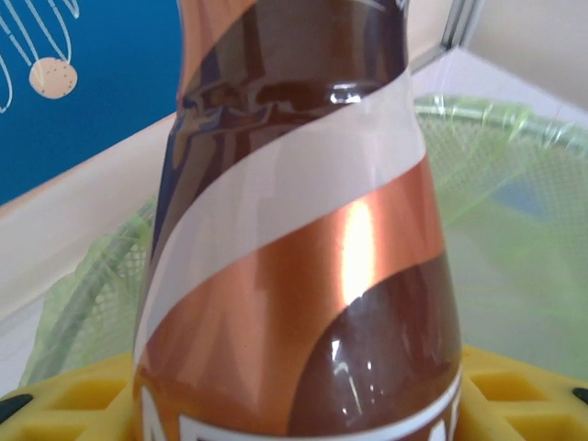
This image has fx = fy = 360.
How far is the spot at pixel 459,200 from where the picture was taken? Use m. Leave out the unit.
0.205
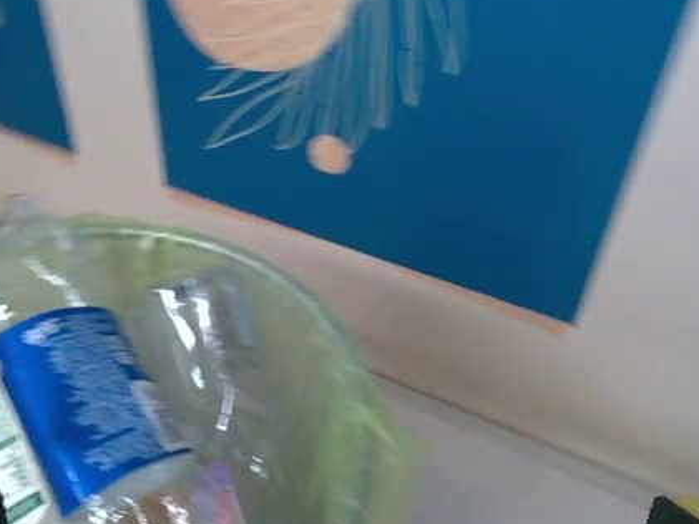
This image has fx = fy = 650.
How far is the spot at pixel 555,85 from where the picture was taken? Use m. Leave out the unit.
0.438
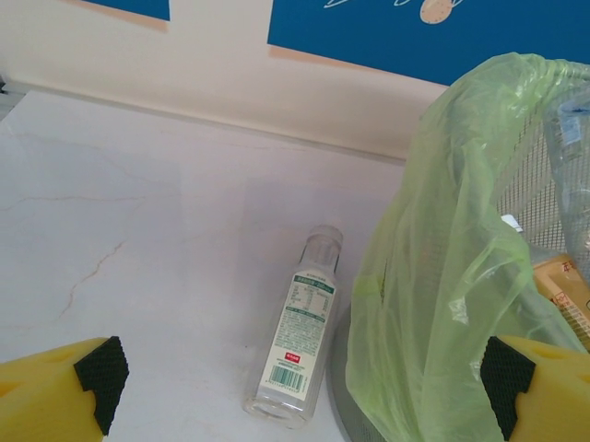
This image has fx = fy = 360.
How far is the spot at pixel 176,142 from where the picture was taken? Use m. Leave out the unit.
0.504
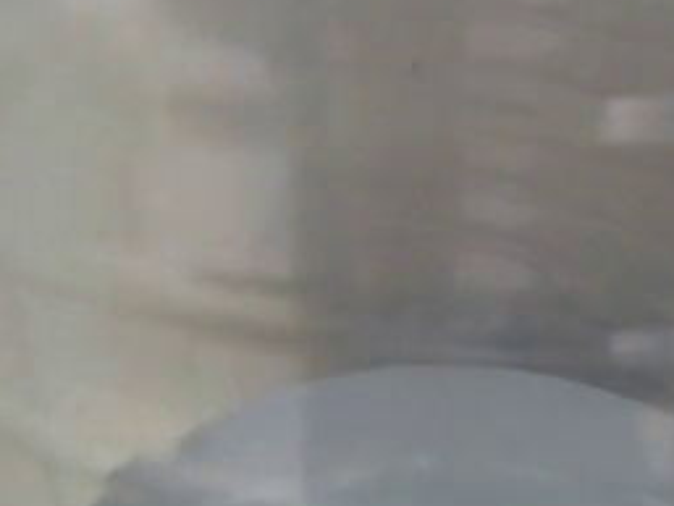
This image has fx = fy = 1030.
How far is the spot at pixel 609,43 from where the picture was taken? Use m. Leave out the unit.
0.090
